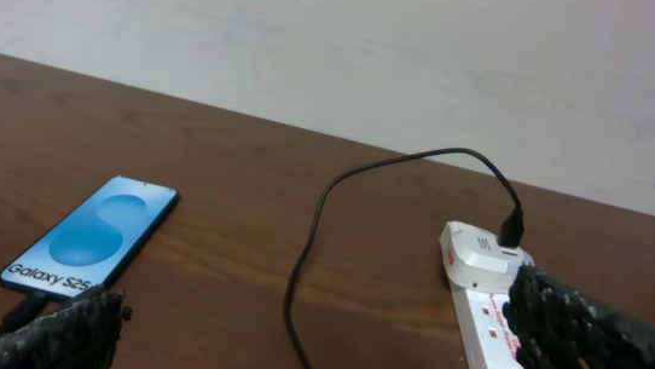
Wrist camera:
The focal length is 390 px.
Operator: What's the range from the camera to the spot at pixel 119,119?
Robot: 53 cm
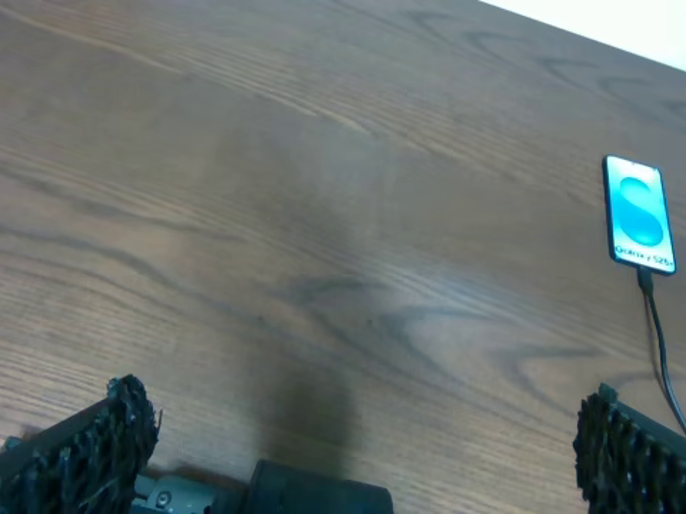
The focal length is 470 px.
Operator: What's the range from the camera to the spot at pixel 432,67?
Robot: 61 cm
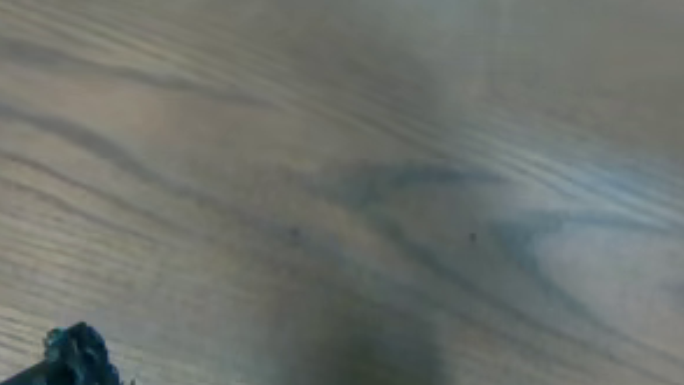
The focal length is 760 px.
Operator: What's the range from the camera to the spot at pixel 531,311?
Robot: 40 cm
